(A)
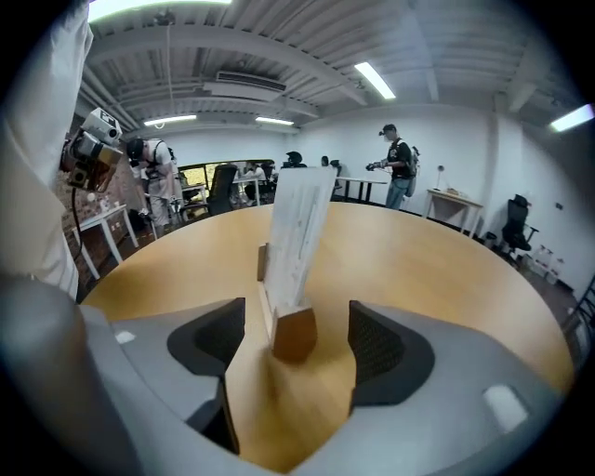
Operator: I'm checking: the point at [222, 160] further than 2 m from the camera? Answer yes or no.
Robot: yes
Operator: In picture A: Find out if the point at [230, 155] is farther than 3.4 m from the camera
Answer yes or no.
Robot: yes
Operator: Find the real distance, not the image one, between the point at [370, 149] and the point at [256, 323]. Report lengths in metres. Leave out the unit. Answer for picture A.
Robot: 4.49
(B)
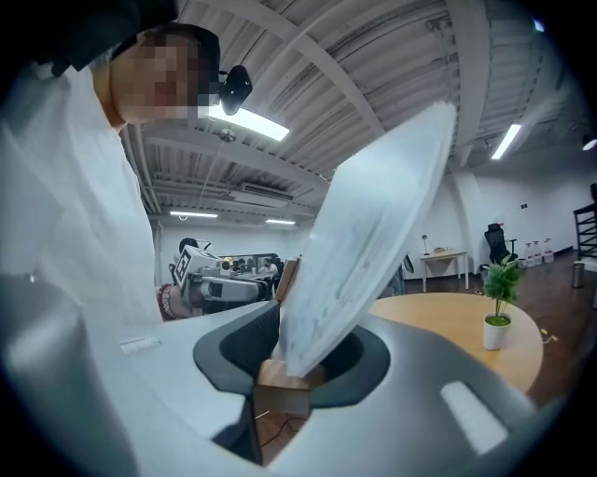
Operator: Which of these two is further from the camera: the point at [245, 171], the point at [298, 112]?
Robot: point at [245, 171]
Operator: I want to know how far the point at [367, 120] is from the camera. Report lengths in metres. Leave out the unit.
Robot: 1.49
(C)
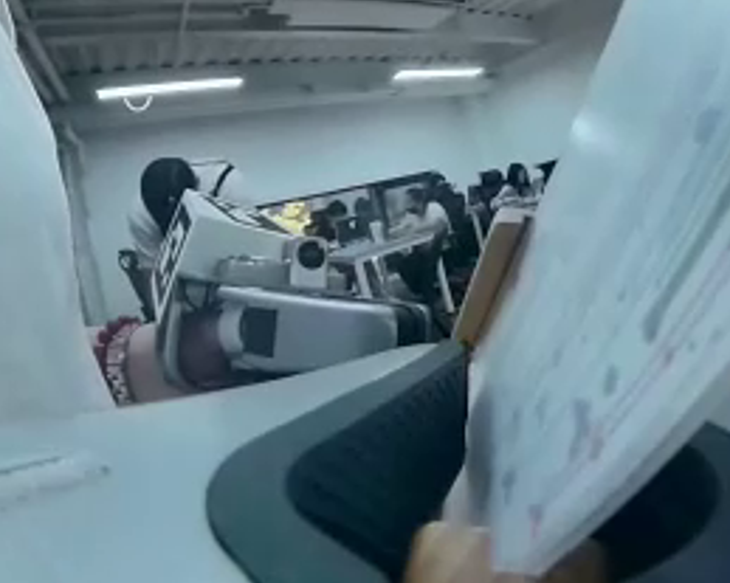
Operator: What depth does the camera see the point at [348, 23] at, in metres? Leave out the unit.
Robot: 3.38
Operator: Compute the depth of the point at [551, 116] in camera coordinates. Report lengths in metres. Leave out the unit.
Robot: 4.58
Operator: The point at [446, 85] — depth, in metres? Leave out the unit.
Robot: 5.16
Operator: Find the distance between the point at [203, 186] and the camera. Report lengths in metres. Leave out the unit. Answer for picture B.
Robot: 2.47
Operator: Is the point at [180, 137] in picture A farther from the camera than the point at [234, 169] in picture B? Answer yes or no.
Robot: yes
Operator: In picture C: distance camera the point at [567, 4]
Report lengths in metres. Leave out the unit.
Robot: 3.88
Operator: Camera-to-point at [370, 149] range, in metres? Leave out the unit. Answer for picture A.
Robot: 3.27
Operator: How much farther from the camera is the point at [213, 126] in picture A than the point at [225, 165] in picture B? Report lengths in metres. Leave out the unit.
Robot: 0.94
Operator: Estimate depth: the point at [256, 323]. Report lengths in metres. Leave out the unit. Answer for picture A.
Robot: 0.15
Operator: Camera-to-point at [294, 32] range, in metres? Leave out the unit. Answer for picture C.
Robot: 3.48
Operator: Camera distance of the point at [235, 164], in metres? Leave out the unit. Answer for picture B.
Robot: 2.58
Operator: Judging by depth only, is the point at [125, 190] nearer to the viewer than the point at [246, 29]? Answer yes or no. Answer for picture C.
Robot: no
